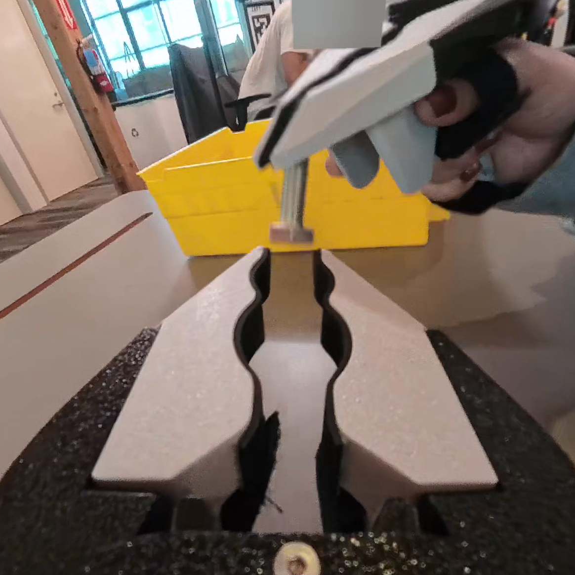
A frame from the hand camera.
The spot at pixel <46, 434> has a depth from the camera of 7.0 centimeters.
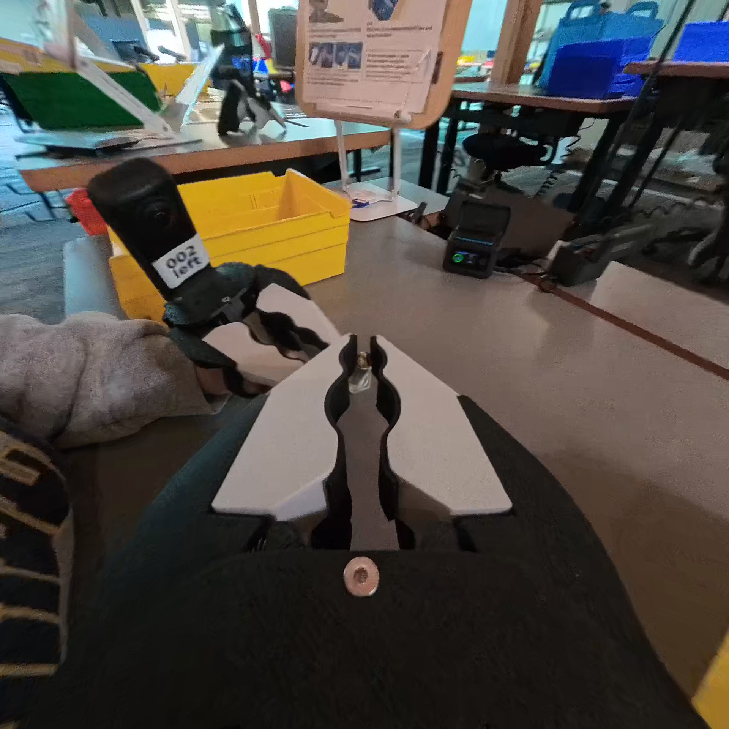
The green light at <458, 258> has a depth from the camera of 46.4 centimeters.
